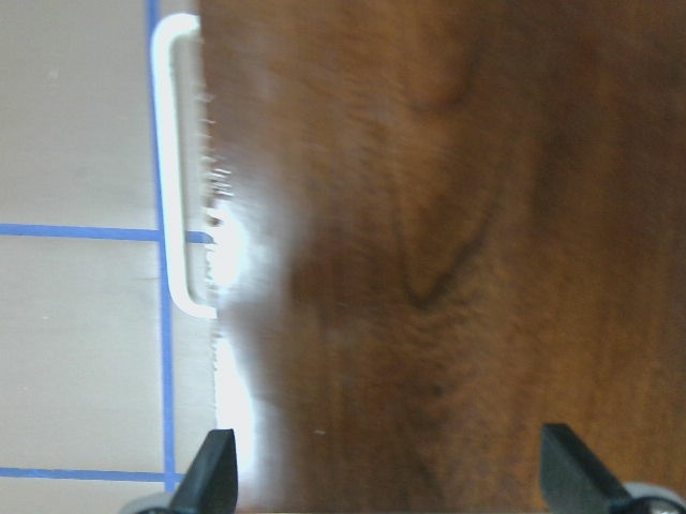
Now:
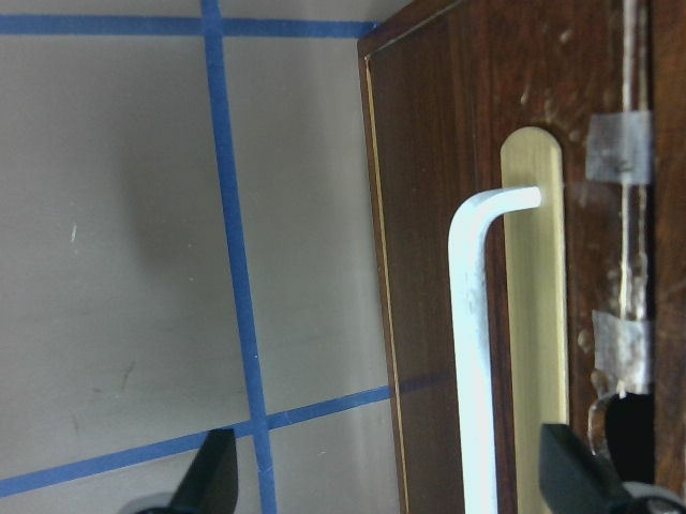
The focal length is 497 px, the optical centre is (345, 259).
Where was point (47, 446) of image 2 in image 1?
[53, 214]
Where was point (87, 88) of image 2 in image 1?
out of view
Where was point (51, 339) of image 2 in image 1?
[64, 147]
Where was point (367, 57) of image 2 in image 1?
out of view
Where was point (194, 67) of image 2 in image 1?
out of view
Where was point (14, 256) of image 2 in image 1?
[51, 89]
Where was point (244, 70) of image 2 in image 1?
out of view
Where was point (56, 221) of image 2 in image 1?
[76, 71]
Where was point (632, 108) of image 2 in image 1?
out of view
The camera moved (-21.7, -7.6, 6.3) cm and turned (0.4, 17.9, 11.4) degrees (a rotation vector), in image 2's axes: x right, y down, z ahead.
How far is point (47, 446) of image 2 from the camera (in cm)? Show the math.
Match in image 1: (53, 214)
Lens distortion: small
With the camera's turn undone = (53, 214) rotated by (-0.4, -17.9, -11.4) degrees = (-217, 299)
Parallax in x = -217 - 47 = -264 px
Pixels from centre = -217 - 345 = -562 px
Depth = (focal length * move right - pixels from centre * move ahead) / parallax = (497 * (-21.7) - (-562) * 6.3) / (-264) = (-10784.9 - (-3540.6)) / (-264) = -7244.3 / (-264) = 27.4 cm
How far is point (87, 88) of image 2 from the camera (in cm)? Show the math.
Match in image 1: out of view, so can't triangulate
Estimated depth ~ 26.0 cm
